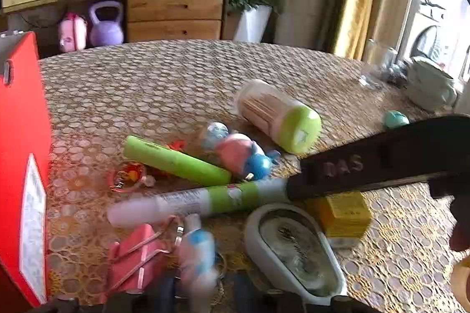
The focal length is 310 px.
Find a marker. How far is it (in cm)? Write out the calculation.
Location: (243, 196)
Edge pixels: (195, 189), (199, 215)
Size in pixels = sqrt((199 - 195)^2 + (215 - 189)^2) = 26 px
True size ≈ 1.7 cm
Distance from the camera = focal length * true size / size in pixels = 310 * 1.7 / 26 = 20.3 cm
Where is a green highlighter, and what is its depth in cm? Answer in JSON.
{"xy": [150, 153], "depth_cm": 22.2}
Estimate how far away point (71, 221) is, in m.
0.20
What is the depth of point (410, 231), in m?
0.22
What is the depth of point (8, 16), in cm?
121.6
